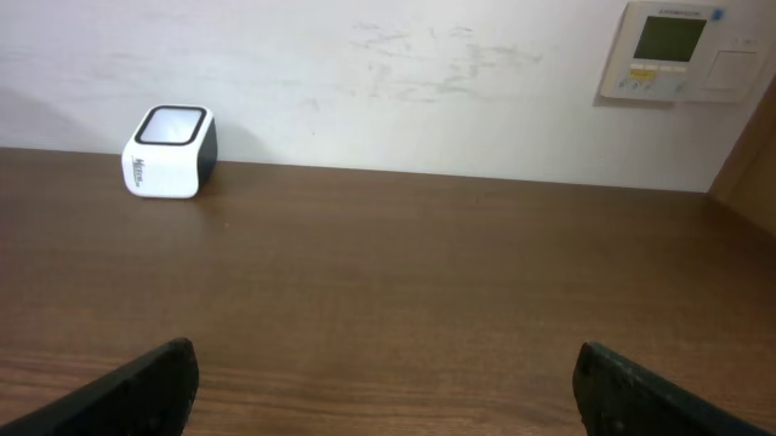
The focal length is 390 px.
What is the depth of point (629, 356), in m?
0.326
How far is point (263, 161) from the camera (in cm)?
63.1
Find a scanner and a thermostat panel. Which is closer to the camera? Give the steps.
Scanner: at (171, 154), depth ~ 47.8 cm
Thermostat panel: at (678, 52), depth ~ 55.7 cm
Depths: 47.8 < 55.7
Closer: scanner
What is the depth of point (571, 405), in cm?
28.1
